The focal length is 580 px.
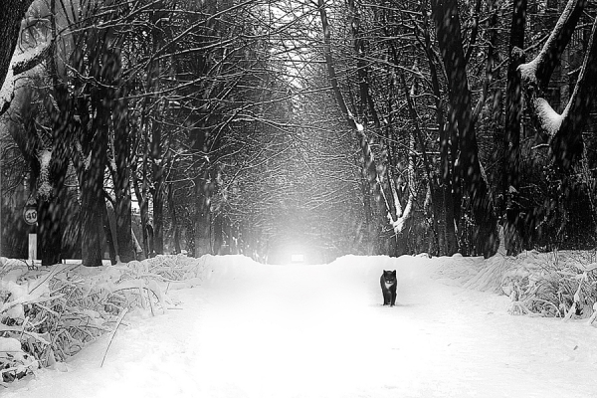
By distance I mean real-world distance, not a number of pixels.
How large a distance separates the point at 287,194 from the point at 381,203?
22727 millimetres

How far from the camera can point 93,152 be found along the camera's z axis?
15.1 m

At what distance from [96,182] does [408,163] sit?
677 inches

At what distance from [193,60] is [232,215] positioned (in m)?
19.8

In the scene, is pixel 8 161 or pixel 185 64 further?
pixel 8 161

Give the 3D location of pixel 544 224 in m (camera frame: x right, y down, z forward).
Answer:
(8.21, 0.85, 19.50)

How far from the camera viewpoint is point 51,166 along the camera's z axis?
15992mm

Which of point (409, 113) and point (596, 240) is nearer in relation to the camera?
point (596, 240)

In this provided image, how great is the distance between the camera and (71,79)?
1583 cm

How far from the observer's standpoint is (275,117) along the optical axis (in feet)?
99.0

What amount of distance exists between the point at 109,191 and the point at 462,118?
25190 mm

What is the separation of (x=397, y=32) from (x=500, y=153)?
8.12 m

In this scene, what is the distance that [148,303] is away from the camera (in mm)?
7434

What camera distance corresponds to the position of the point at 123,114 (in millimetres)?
16281

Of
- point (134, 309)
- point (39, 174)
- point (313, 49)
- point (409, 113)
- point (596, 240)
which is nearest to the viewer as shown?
point (134, 309)

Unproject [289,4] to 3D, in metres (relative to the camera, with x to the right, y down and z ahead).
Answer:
(-0.33, -6.88, 20.69)

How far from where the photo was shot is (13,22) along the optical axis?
5.96 meters

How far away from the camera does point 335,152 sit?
36.0m

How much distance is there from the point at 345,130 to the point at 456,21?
12.7 m

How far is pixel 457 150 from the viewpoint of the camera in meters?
16.7

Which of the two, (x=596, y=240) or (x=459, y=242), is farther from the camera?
(x=459, y=242)

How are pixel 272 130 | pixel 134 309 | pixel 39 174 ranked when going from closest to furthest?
pixel 134 309 → pixel 39 174 → pixel 272 130

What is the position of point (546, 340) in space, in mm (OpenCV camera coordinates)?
(2816, 1609, 6637)
